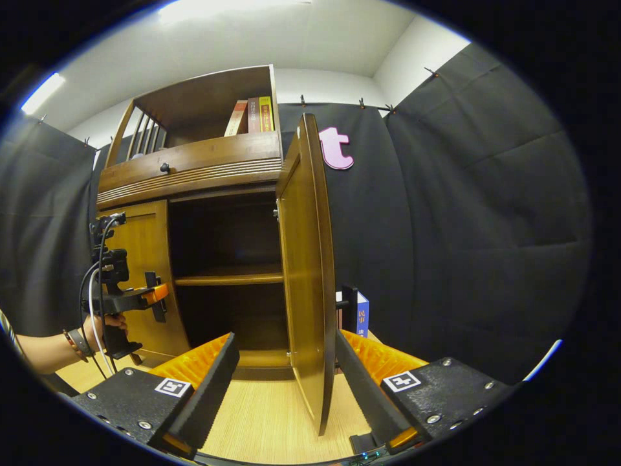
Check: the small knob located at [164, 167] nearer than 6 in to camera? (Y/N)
N

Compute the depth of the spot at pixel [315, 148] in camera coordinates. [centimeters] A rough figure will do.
16 cm, roughly.

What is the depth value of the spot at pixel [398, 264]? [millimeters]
Around 1023 mm.

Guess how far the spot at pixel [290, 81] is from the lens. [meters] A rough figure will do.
It's about 1.11 m away.

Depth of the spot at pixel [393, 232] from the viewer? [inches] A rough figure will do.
Around 41 in.

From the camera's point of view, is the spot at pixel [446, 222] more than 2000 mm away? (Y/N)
N

